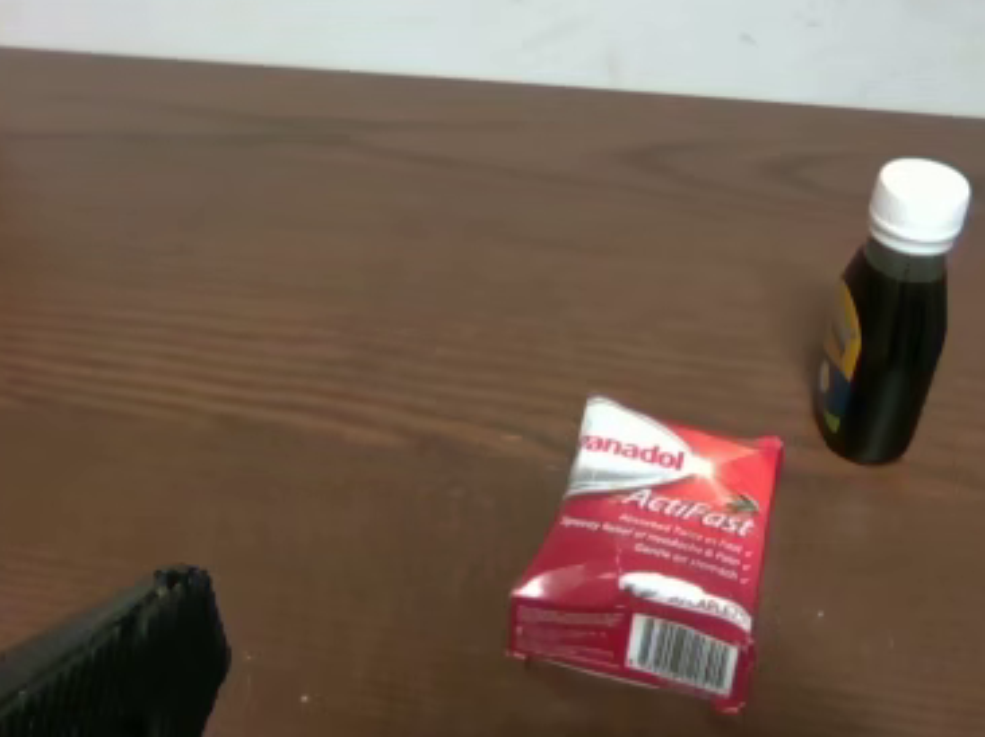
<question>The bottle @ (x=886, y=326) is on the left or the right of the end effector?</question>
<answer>right</answer>
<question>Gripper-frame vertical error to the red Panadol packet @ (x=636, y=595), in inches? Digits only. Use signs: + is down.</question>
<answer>4.2</answer>
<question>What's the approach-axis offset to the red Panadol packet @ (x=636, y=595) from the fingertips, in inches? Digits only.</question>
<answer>4.3</answer>
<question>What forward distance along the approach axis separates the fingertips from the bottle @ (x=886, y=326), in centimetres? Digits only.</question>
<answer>18.6</answer>
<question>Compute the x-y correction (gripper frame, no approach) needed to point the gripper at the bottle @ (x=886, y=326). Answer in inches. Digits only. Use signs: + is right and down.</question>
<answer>3.6, 2.5</answer>
